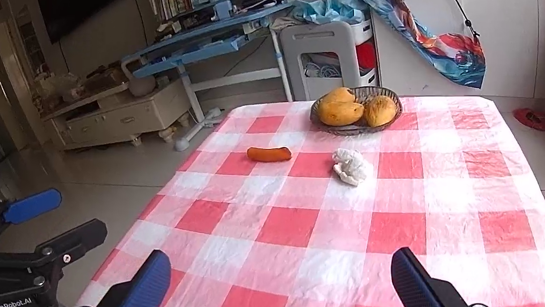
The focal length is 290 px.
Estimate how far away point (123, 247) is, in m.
0.328
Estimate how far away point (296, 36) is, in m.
1.183
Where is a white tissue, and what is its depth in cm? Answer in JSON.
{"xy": [353, 169], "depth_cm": 33.1}
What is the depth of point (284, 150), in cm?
40.0
